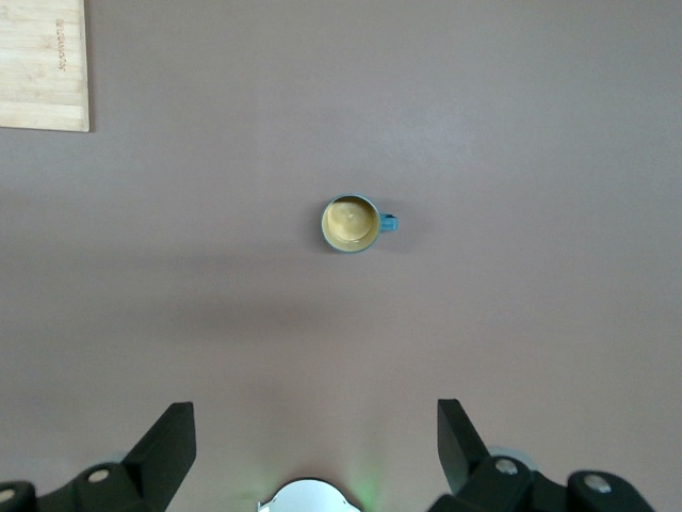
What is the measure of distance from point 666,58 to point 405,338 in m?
0.573

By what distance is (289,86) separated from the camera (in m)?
0.620

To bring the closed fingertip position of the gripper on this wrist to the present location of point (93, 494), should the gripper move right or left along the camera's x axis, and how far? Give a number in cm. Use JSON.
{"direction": "left", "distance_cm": 4.9}

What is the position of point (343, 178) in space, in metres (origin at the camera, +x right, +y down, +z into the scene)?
(0.000, -0.123, 0.641)

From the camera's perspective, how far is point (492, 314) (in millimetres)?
671

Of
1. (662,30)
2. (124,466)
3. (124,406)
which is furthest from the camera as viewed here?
(124,406)

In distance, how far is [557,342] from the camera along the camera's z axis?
2.222 ft

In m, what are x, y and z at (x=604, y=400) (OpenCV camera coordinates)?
(0.442, 0.242, 0.692)

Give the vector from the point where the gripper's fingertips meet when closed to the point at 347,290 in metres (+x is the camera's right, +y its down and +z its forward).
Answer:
(0.018, -0.006, 0.506)

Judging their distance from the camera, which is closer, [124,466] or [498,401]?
[124,466]

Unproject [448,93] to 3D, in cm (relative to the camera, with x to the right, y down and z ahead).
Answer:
(15.7, -24.7, 61.8)

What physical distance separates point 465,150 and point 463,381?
37.6 centimetres

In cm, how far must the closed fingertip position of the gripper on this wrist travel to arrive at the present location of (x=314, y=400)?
56.9

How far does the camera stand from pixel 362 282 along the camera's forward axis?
667mm

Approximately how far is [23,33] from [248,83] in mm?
339

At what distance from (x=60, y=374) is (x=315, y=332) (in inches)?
17.64

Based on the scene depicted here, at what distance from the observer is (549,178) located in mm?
635

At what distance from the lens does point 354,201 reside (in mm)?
634

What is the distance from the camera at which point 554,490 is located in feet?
0.337

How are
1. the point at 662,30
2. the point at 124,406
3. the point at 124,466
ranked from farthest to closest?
the point at 124,406, the point at 662,30, the point at 124,466

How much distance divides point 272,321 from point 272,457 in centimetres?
24.7

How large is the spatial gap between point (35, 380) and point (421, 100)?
791mm

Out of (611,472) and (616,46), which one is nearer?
(616,46)

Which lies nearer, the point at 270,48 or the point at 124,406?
the point at 270,48

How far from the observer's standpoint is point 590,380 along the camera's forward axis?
0.686 m

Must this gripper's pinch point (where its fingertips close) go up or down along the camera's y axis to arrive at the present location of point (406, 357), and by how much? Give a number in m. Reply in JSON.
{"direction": "down", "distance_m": 0.107}

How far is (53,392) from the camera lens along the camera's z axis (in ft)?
2.316
